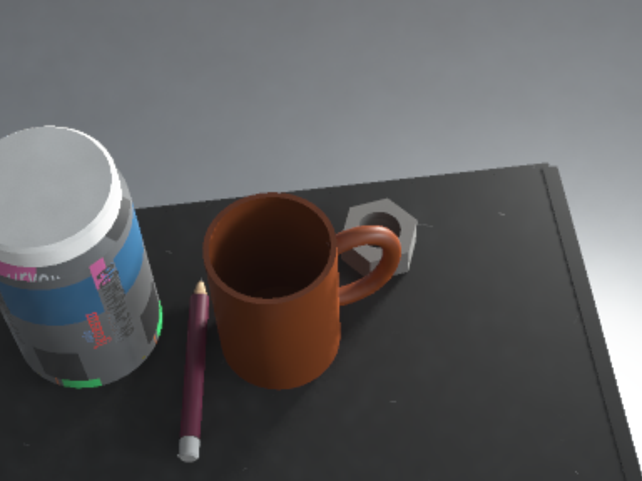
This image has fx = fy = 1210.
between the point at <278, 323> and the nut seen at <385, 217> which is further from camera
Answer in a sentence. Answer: The nut seen at <385, 217> sits farther back.
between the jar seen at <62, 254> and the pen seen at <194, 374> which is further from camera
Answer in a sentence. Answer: The pen sits farther back.
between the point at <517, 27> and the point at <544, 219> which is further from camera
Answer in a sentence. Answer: The point at <517, 27> sits farther back.
